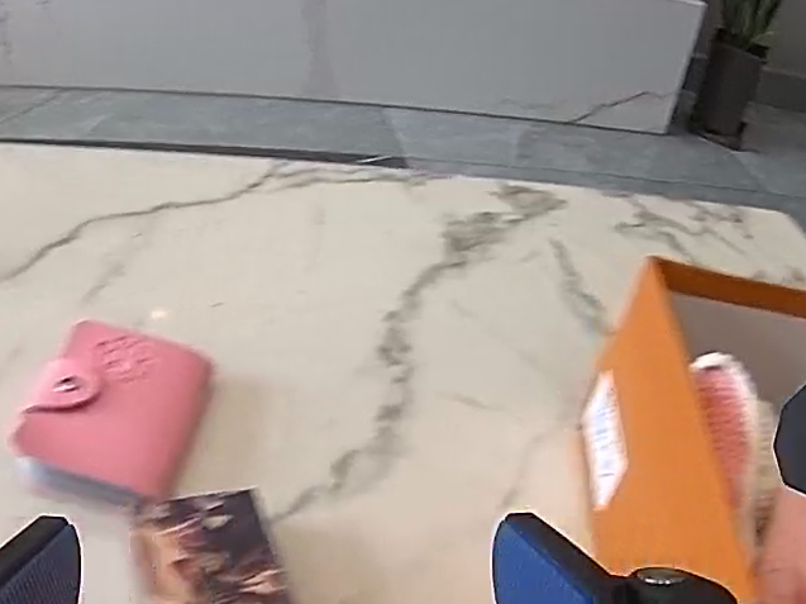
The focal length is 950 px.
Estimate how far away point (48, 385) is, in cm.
43.4
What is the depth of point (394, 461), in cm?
45.5
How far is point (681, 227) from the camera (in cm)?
68.7
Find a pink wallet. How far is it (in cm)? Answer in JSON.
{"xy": [108, 421], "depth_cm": 42.3}
